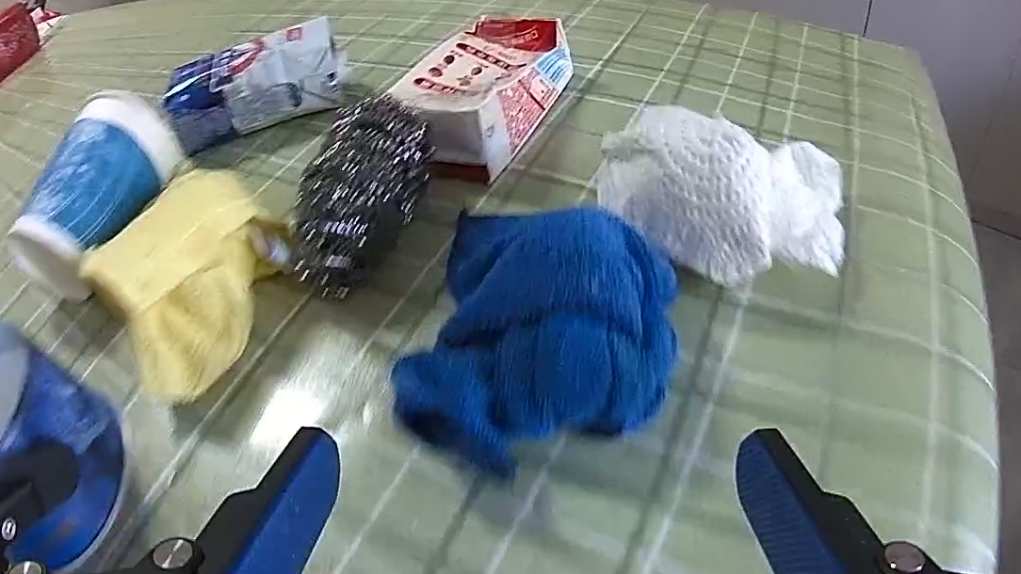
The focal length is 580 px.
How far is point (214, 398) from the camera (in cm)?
17.4
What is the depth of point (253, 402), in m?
0.17
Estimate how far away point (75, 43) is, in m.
0.53
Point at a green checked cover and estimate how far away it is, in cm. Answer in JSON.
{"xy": [624, 572], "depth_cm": 13.1}
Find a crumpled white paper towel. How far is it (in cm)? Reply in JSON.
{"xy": [719, 191], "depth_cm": 16.6}
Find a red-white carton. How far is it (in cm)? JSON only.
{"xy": [497, 92], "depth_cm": 22.8}
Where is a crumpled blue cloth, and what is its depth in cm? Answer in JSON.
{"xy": [549, 327], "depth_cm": 14.0}
